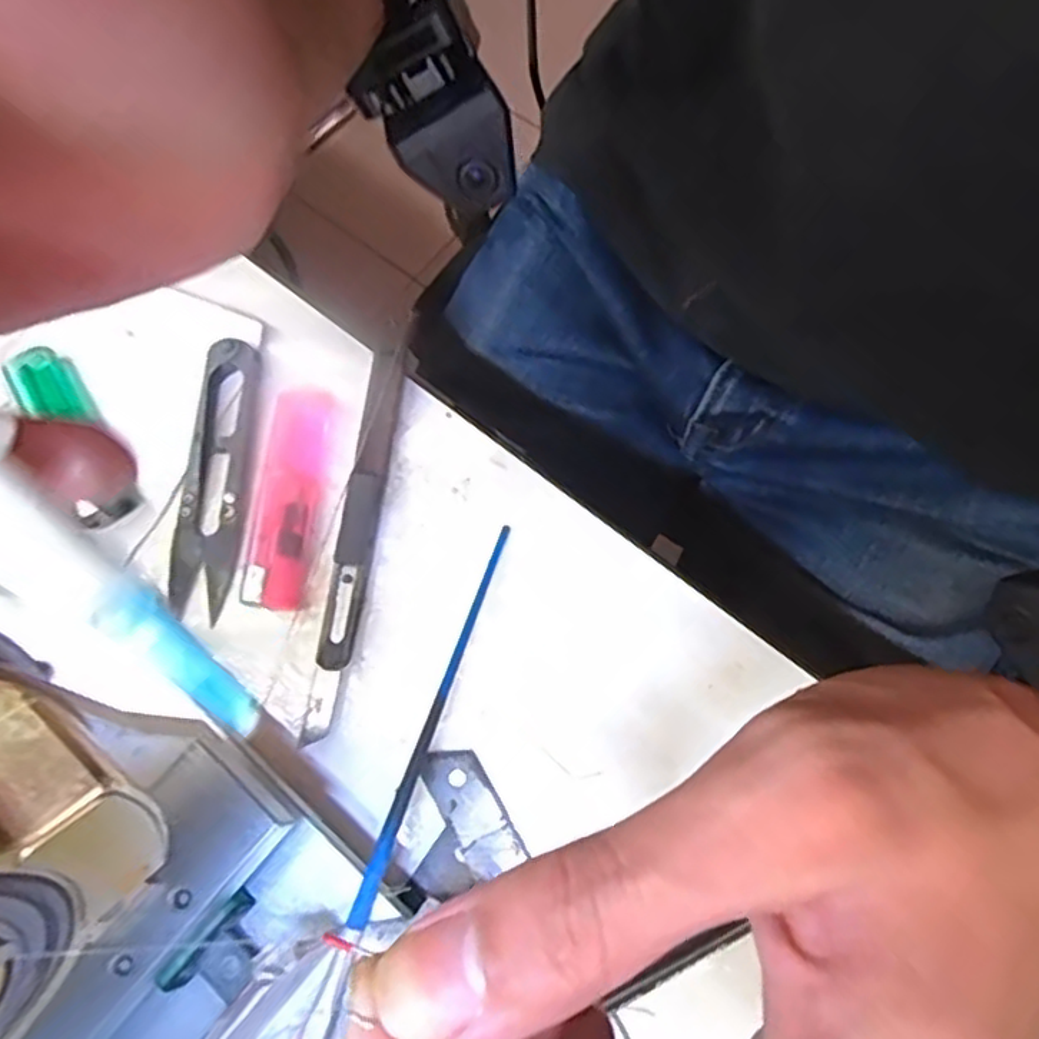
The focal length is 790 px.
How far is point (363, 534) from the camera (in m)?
0.27
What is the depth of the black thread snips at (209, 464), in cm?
28.4
